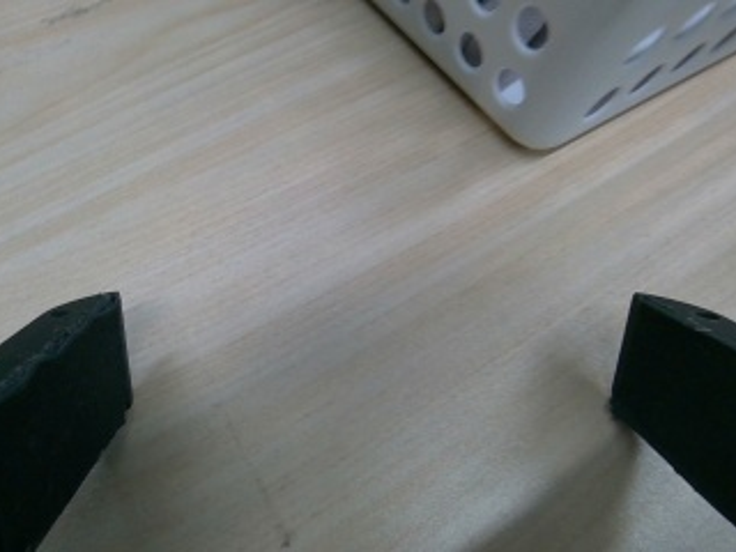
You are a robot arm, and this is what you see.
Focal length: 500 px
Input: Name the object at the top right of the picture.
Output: It is a white basket with holes in its sides.
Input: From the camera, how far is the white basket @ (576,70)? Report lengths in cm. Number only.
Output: 11.1
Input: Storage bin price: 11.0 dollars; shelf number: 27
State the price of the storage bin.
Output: 11.0 dollars
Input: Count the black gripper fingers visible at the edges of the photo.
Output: Two
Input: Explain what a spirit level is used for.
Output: A spirit level is used to check whether a surface is perfectly horizontal or vertical.
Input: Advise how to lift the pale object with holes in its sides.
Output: Grip it gently by a side wall or rim and keep it level so nothing inside spills.
